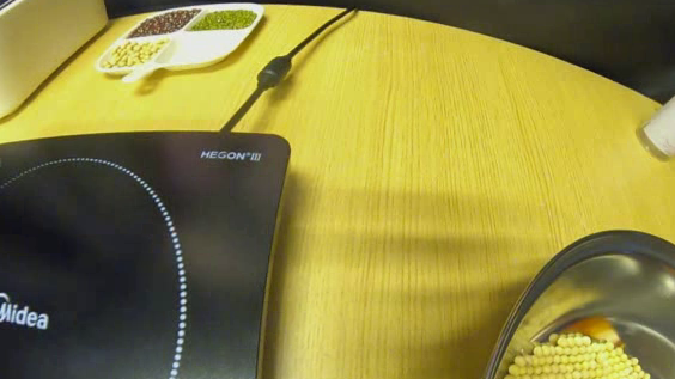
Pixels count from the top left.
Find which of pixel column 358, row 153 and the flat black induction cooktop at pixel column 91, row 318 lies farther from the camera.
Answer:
Pixel column 358, row 153.
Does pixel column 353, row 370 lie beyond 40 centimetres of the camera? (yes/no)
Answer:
No.
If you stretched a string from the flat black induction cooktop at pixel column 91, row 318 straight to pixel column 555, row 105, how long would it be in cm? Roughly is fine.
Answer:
44 centimetres.
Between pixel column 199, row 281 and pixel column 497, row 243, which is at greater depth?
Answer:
Pixel column 497, row 243.
